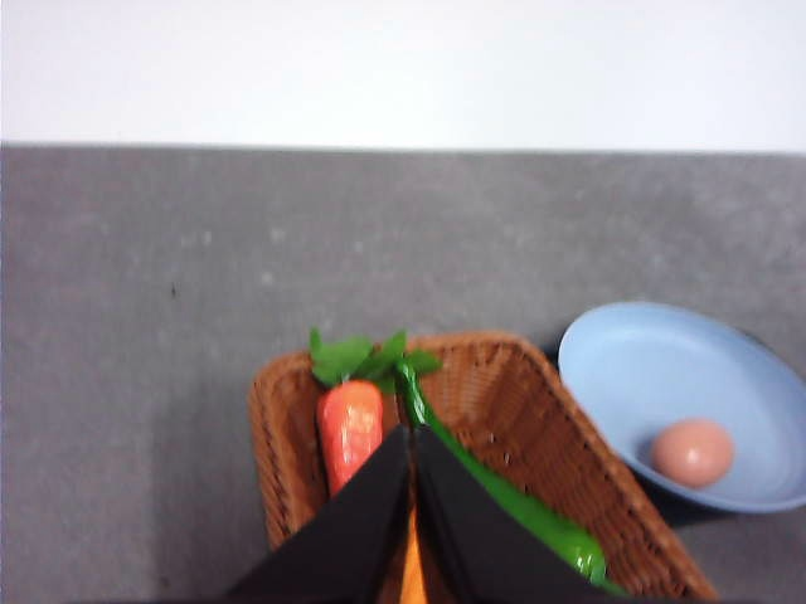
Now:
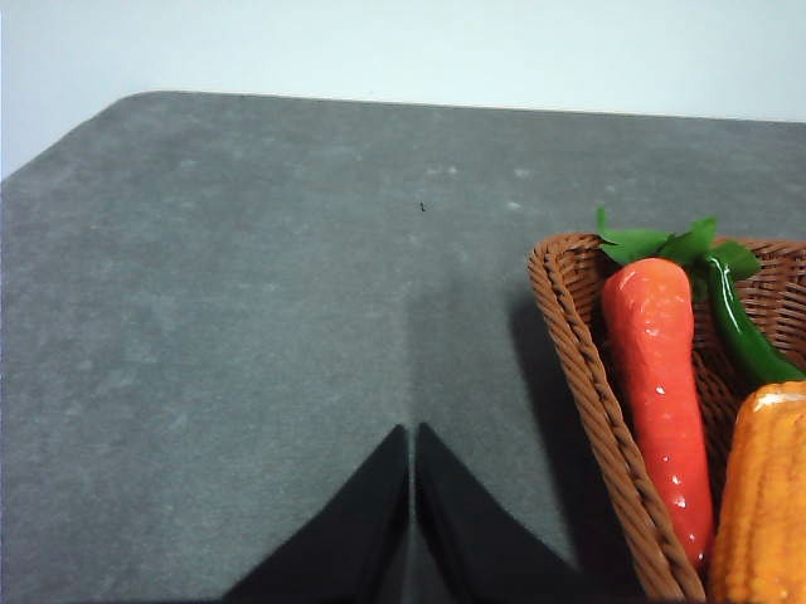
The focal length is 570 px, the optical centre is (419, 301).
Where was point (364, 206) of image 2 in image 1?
[109, 299]
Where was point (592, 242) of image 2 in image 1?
[307, 362]
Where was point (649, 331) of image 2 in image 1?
[344, 455]
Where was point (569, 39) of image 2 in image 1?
[318, 85]
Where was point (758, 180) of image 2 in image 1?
[483, 223]
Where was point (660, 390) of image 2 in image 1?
hidden
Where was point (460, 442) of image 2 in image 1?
[199, 571]
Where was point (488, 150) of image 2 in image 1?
[245, 207]
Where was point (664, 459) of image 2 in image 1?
hidden
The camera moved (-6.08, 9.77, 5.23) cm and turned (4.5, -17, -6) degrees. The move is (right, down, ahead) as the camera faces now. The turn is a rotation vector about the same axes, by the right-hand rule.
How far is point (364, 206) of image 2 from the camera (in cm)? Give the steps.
Match in image 1: (109, 299)
Lens distortion: small
Corrected for the turn = (109, 299) rotated by (-4.5, 17, 6) degrees = (302, 321)
Parallax in y = 321 − 206 = 115 px
Pixels from centre = 321 − 301 = 20 px
Depth = (focal length × move down − pixels from centre × move ahead) / parallax = (570 × 9.77 − 20 × 5.23) / 115 = (5568.9 − 104.6) / 115 = 5464.3 / 115 = 47.5 cm
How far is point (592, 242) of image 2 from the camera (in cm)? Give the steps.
Match in image 1: (307, 362)
Lens distortion: small
Corrected for the turn = (307, 362) rotated by (-4.5, 17, 6) degrees = (469, 404)
Parallax in y = 404 − 242 = 162 px
Pixels from centre = 404 − 301 = 103 px
Depth = (focal length × move down − pixels from centre × move ahead) / parallax = (570 × 9.77 − 103 × 5.23) / 162 = (5568.9 − 538.69) / 162 = 5030.21 / 162 = 31.1 cm
